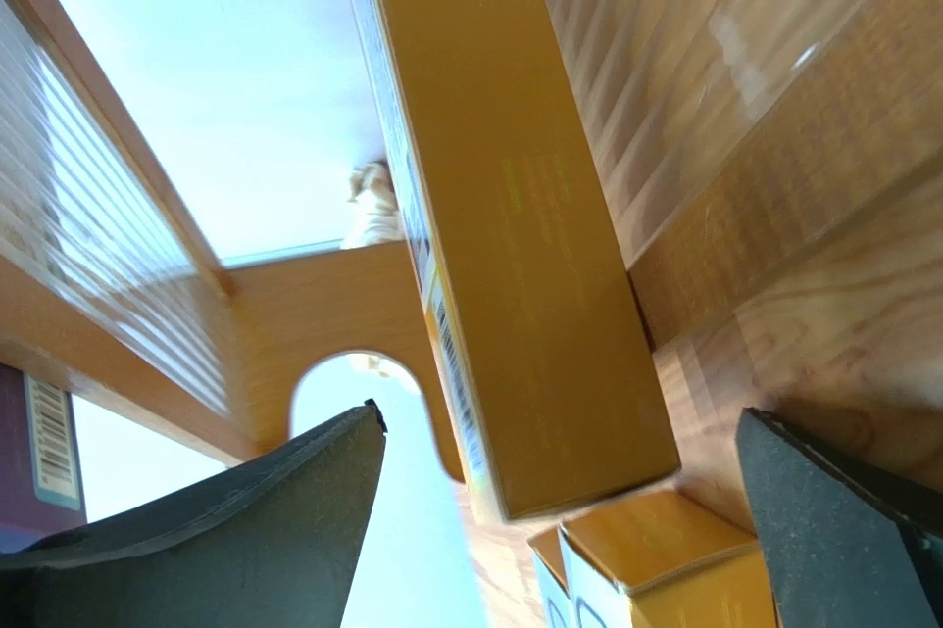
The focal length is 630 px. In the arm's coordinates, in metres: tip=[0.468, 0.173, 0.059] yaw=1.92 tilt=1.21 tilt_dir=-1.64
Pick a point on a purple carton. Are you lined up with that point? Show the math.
Purple carton: pixel (13, 461)
Going straight down, the gripper lands at: (721, 384)
Error right in the image: about -0.032 m
Error up in the image: about 0.001 m
Image right, in the arm's axes = (cos(yaw), sin(yaw)) = (cos(1.92), sin(1.92)) = (-0.342, 0.940)
Image up, in the arm's axes = (-sin(yaw), cos(yaw)) = (-0.940, -0.342)
Move = error right * image right + error up * image up = -0.032 * (-0.342, 0.940) + 0.001 * (-0.940, -0.342) = (0.010, -0.030) m
New position = tip + move = (0.468, 0.173) + (0.010, -0.030) = (0.478, 0.143) m
Distance to move = sqrt(0.010^2 + (-0.030)^2) = 0.032 m
Lined up (within 0.02 m)? 0.032 >= 0.02, so no
